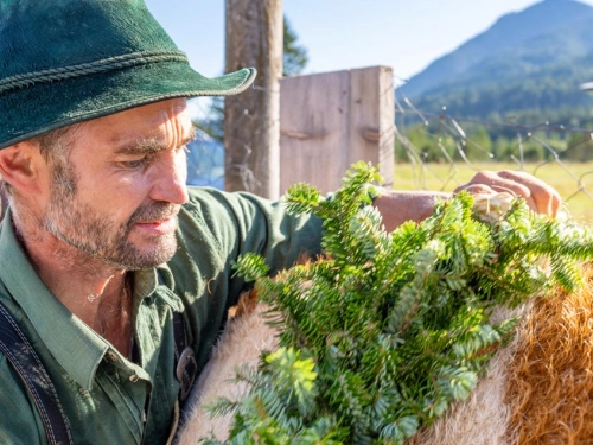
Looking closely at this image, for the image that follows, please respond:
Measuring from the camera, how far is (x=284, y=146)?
2.82 meters

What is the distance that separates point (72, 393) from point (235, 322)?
1.59 feet

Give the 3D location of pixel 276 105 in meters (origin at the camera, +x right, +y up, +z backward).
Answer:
(-0.10, 0.57, -3.31)

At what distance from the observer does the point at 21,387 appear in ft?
4.81

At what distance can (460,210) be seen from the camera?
1.26 m

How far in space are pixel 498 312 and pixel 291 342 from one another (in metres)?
0.38

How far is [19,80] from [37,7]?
18 centimetres

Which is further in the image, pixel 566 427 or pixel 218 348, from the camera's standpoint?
pixel 218 348

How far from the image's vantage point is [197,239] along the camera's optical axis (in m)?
1.87

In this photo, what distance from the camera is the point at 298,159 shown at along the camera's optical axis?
2.79 m

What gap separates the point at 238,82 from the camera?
170 centimetres

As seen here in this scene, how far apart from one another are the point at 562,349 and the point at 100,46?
1.09 metres

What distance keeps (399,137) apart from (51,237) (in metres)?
1.55

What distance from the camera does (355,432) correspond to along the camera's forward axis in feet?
3.74

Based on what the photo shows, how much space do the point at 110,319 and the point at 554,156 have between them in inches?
66.0

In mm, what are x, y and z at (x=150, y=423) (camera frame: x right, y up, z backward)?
(-375, -513, -1732)

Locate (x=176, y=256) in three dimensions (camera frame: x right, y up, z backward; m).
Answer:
(-0.33, -0.10, -1.87)

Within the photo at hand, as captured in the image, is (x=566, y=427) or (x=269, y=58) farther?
(x=269, y=58)

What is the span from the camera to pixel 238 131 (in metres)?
3.32

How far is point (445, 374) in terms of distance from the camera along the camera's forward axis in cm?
112

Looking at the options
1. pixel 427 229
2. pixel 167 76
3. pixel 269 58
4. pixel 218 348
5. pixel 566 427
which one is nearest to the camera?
pixel 566 427

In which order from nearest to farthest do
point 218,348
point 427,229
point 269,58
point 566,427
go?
point 566,427, point 427,229, point 218,348, point 269,58

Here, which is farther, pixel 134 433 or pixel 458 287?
pixel 134 433
